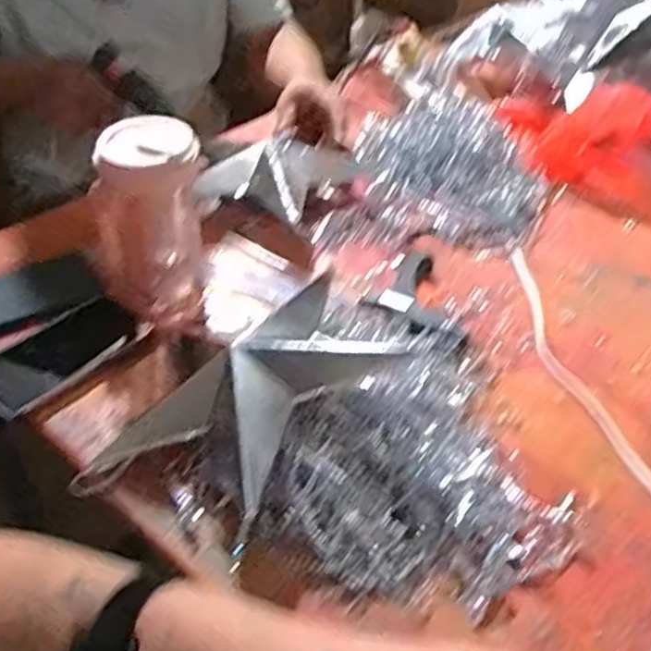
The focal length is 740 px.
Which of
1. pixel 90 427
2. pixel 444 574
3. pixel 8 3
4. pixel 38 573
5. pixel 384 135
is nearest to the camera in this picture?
pixel 38 573

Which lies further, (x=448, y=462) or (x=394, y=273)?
(x=394, y=273)

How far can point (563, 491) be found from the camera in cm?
55.5

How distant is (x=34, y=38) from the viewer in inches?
45.27

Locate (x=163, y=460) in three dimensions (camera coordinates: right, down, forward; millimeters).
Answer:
(-124, 104, 565)

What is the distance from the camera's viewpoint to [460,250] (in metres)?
0.798

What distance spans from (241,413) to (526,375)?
0.267m

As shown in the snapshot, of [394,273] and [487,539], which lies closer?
[487,539]

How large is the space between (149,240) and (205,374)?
0.539 feet

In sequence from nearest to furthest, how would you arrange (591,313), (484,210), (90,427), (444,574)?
1. (444,574)
2. (90,427)
3. (591,313)
4. (484,210)

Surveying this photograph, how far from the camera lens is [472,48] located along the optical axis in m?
1.038

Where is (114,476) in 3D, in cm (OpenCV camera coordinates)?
(-16.2, 11.6, 56.6)

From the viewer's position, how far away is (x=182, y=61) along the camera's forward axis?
1.209 metres

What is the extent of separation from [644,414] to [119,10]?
3.107 ft

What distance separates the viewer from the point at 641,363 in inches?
26.03

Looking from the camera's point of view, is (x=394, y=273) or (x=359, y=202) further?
(x=359, y=202)

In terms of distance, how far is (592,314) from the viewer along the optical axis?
0.718 metres

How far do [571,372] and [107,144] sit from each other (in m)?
0.446

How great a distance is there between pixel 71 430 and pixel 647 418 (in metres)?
0.476

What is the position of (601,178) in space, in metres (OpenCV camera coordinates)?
(0.341, -0.181, 0.915)

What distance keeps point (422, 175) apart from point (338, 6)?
161.3cm

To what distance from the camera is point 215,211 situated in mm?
872

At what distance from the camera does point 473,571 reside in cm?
49.9
